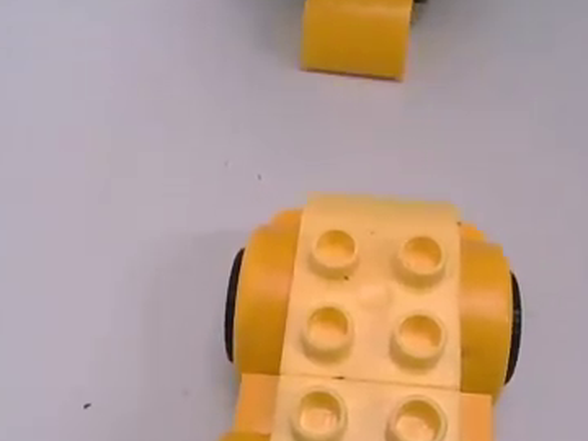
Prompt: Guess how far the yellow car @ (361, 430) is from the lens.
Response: 10.3 cm

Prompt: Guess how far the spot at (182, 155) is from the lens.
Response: 18.8 cm

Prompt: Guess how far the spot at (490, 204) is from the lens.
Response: 17.4 cm

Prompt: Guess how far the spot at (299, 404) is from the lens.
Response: 10.4 cm

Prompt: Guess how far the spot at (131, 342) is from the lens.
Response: 15.6 cm

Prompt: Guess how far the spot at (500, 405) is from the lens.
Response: 14.3 cm

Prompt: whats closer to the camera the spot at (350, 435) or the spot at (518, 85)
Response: the spot at (350, 435)

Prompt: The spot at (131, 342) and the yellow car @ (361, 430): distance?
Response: 7.3 cm

